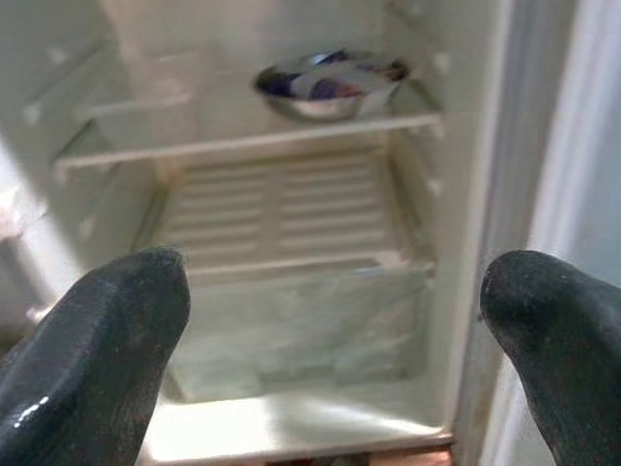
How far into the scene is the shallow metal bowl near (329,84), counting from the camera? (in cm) 48.8
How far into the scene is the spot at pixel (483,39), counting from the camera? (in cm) 35.5
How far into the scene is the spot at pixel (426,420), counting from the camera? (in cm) 66.3
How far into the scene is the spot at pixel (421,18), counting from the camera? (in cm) 50.1
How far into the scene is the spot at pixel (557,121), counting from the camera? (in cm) 25.6
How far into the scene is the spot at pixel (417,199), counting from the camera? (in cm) 62.2
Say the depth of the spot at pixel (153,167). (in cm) 75.4
